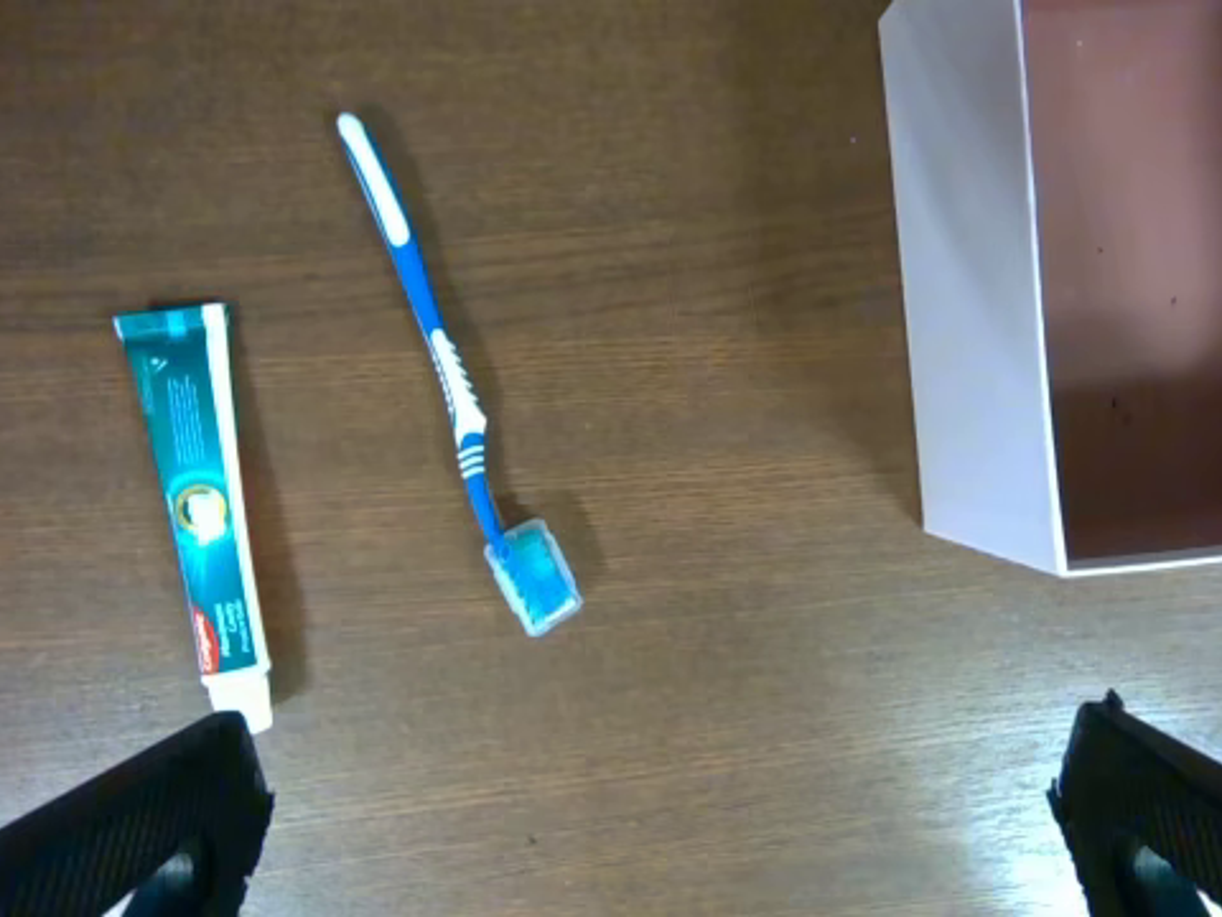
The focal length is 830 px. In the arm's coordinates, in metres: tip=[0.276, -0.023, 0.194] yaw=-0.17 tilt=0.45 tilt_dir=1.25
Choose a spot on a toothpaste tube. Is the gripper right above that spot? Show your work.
Toothpaste tube: pixel (176, 347)
Going straight down, the gripper lands at: (623, 544)
Gap right in the image ≈ -0.151 m
Gap up in the image ≈ 0.067 m
Image right, in the arm's axes = (cos(yaw), sin(yaw)) = (cos(-0.17), sin(-0.17)) = (0.986, -0.169)
Image up, in the arm's axes = (-sin(yaw), cos(yaw)) = (0.169, 0.986)
Move = gap right · image right + gap up · image up = -0.151 · (0.986, -0.169) + 0.067 · (0.169, 0.986) = (-0.138, 0.092) m
New position = tip + move = (0.276, -0.023) + (-0.138, 0.092) = (0.138, 0.069) m
Distance to move = √((-0.138)² + 0.092²) = 0.166 m
Lined up (within 0.02 m)? 0.166 ≥ 0.02, so no
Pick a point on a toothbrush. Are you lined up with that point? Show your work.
Toothbrush: pixel (523, 548)
Going straight down, the gripper lands at: (623, 544)
Gap right in the image ≈ -0.035 m
Gap up in the image ≈ -0.001 m
Image right, in the arm's axes = (cos(yaw), sin(yaw)) = (cos(-0.17), sin(-0.17)) = (0.986, -0.169)
Image up, in the arm's axes = (-sin(yaw), cos(yaw)) = (0.169, 0.986)
Move = gap right · image right + gap up · image up = -0.035 · (0.986, -0.169) + (-0.001) · (0.169, 0.986) = (-0.035, 0.005) m
New position = tip + move = (0.276, -0.023) + (-0.035, 0.005) = (0.241, -0.018) m
Distance to move = √((-0.035)² + 0.005²) = 0.035 m
Lined up (within 0.02 m)? 0.035 ≥ 0.02, so no
